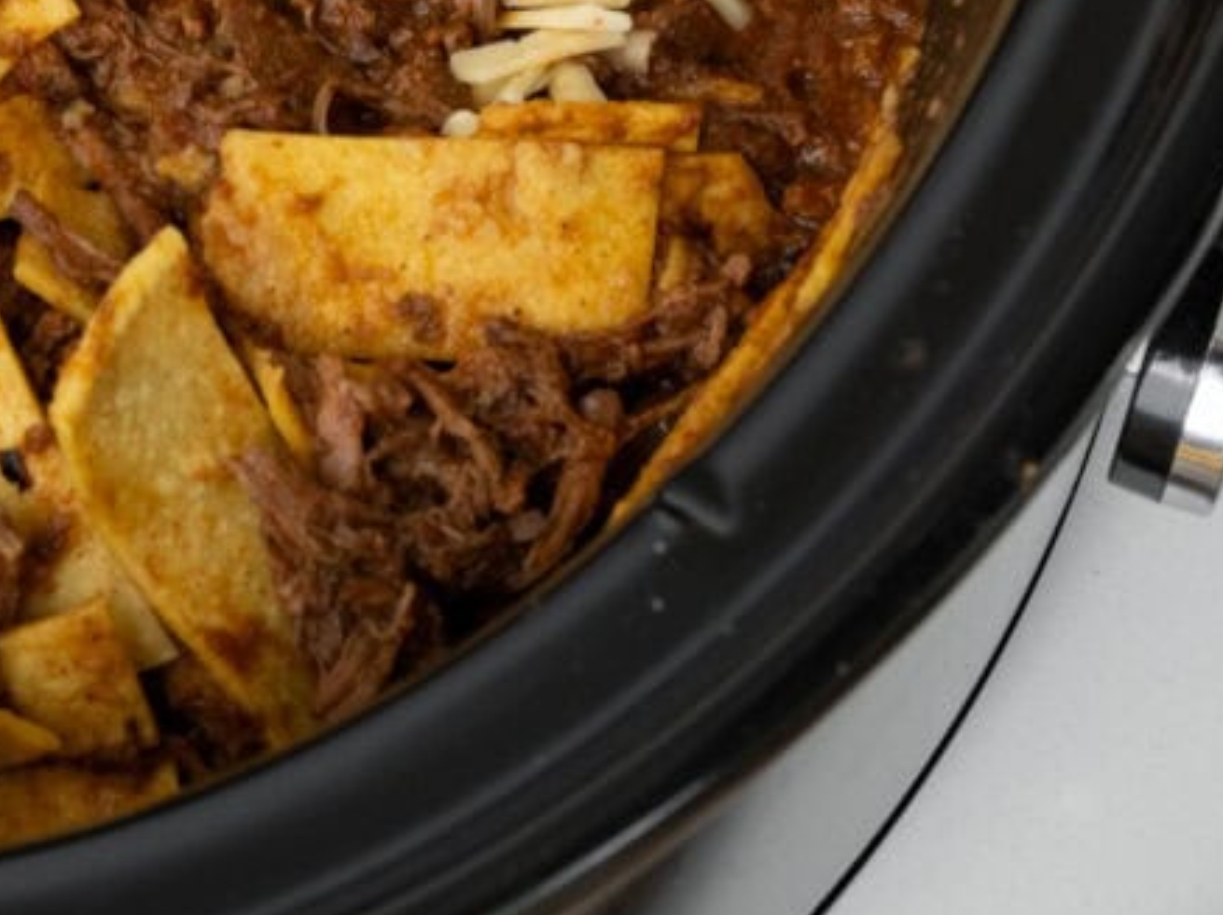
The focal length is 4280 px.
Prompt: Roughly how long would you say the tortilla piece at (180, 479) is?
Response: 6.0 cm

Prompt: Please work out how wide the tortilla piece at (180, 479) is.
Response: 2.5 cm

Prompt: Quick one: depth of the tortilla piece at (180, 479)?
Response: 52.8 cm

